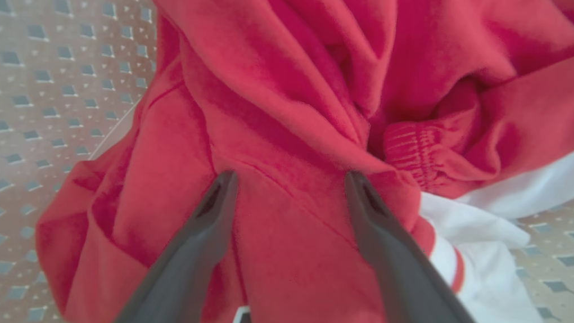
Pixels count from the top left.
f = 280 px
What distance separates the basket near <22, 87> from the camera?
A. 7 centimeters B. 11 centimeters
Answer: B
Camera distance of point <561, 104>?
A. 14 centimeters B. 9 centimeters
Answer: B
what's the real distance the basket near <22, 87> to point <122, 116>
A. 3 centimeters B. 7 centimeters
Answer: B
